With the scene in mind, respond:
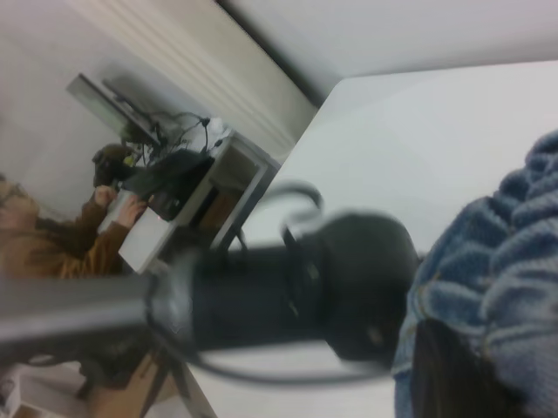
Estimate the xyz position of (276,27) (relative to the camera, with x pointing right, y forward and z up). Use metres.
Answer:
(0.005, 0.955, 0.334)

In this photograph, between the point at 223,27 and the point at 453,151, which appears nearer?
the point at 453,151

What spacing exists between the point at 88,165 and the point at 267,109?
66.38 inches

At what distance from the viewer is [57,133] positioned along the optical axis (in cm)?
236.9

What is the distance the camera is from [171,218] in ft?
5.367

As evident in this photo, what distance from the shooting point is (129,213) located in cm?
195.3

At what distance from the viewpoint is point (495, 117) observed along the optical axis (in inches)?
24.38

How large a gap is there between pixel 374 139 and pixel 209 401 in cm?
44.5

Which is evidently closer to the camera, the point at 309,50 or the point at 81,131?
the point at 309,50

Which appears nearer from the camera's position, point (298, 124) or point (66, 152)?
point (298, 124)

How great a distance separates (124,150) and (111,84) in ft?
1.445

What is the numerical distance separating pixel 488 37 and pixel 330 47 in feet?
0.987

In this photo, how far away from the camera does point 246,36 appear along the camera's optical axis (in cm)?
99.0

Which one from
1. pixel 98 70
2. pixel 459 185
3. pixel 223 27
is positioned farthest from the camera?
pixel 98 70

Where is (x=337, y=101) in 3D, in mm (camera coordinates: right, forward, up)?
(113, 944, 200)

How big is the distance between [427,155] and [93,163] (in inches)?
81.33

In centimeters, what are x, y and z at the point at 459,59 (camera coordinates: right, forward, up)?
(25.9, 74.5, 21.5)

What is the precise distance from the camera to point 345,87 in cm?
94.7

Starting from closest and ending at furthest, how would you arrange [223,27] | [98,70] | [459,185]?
[459,185]
[223,27]
[98,70]

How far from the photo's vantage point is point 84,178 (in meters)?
2.494

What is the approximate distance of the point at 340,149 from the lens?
843mm

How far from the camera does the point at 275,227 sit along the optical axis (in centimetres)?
85.4

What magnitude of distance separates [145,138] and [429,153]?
178.8 centimetres
